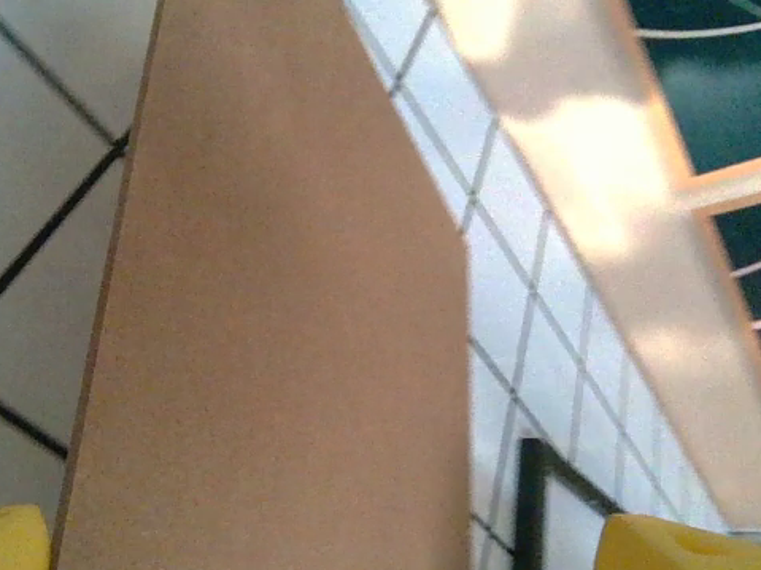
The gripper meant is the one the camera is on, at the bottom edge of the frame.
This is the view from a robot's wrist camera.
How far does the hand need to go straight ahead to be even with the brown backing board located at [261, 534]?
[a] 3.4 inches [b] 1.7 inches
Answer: [b] 1.7 inches
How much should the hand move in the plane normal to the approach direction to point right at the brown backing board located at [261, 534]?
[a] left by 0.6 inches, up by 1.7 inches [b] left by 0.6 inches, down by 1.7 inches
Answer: [b] left by 0.6 inches, down by 1.7 inches
